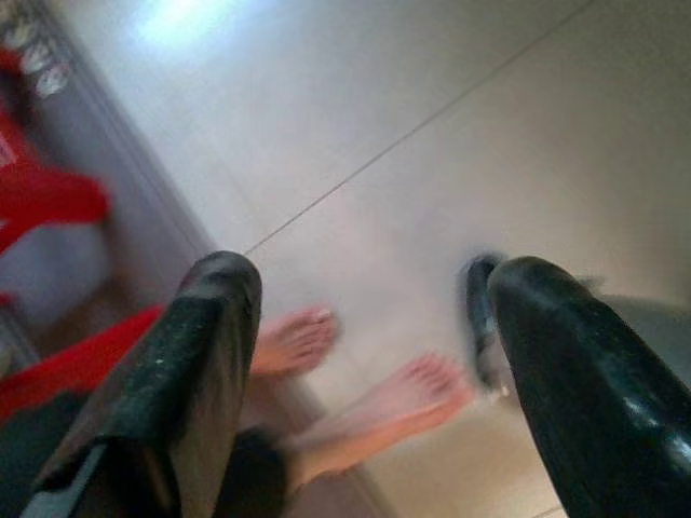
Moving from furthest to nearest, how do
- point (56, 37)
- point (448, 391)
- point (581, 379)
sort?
point (56, 37) > point (448, 391) > point (581, 379)

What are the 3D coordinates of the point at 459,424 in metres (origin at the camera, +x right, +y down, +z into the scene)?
(0.157, 0.243, 0.631)

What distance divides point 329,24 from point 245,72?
0.139 m

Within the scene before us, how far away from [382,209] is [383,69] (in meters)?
0.192

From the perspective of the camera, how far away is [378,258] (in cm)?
62.9

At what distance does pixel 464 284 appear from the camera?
61.3 cm

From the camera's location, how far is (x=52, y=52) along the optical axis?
68.6 cm

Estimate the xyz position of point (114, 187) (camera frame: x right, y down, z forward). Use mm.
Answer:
(-380, -112, 704)

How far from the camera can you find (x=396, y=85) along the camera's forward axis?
1.968ft

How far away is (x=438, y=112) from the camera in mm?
595

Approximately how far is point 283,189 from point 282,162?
0.039 metres

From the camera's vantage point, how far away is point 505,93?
22.78 inches

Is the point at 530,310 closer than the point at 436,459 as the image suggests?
Yes

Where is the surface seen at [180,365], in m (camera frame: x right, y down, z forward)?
(-0.023, 0.015, 0.060)

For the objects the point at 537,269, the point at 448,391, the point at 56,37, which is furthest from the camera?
the point at 56,37

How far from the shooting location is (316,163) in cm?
63.2

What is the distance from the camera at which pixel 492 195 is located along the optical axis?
0.593 m

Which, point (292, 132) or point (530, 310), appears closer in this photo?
point (530, 310)

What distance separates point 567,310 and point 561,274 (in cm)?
1.6

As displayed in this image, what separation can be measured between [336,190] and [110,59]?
41.0 centimetres

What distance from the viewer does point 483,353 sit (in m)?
0.619

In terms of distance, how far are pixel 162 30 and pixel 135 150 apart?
18.5 centimetres

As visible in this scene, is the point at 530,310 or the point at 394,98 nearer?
the point at 530,310
